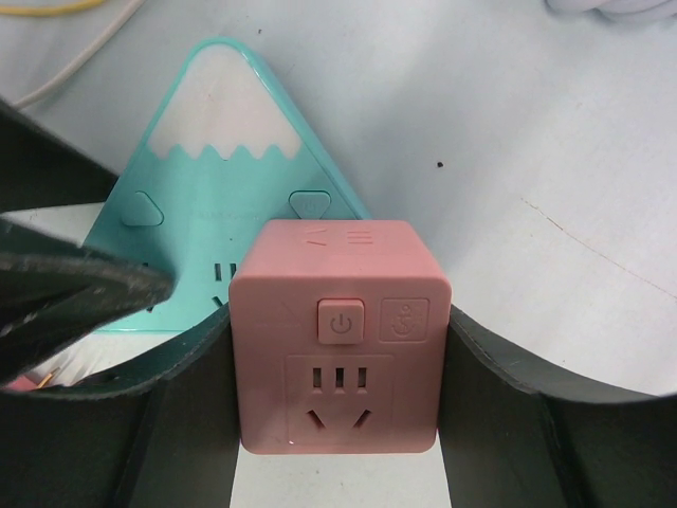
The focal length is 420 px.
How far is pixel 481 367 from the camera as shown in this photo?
85 mm

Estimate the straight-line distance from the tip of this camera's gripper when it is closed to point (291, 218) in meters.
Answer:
0.039

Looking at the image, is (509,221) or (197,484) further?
(509,221)

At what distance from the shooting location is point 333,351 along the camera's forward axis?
0.111 meters

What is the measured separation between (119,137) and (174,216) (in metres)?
0.067

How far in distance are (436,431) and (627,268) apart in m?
0.153

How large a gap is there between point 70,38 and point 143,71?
0.035m

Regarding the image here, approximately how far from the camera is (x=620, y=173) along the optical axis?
20.2 centimetres

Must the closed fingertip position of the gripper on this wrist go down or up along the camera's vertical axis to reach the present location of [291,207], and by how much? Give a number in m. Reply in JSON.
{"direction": "up", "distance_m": 0.036}

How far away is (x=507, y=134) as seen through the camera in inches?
7.82

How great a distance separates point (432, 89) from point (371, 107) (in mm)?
30

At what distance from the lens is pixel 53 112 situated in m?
0.192

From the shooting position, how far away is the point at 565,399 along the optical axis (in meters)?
0.055

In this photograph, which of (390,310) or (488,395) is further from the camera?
(390,310)

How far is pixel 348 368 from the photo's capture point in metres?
0.113

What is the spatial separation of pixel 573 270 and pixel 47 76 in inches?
10.61

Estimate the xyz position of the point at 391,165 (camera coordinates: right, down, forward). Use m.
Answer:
(0.023, -0.044, 0.198)

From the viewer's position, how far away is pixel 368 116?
0.642ft

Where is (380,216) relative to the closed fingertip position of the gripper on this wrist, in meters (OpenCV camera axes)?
(0.019, -0.036, 0.052)

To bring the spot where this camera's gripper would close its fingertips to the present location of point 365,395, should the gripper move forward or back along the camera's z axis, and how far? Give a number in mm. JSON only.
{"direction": "back", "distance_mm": 35}

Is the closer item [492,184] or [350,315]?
[350,315]

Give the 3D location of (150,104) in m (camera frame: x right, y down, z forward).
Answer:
(-0.090, -0.071, 0.192)

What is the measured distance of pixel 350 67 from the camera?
0.634 ft

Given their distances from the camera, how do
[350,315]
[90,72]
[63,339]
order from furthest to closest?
[90,72] > [63,339] > [350,315]

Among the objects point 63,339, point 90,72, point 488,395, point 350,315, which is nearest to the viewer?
point 488,395

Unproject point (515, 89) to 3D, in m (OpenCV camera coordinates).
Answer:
(0.083, -0.080, 0.196)

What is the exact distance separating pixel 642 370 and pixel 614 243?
6.9 centimetres
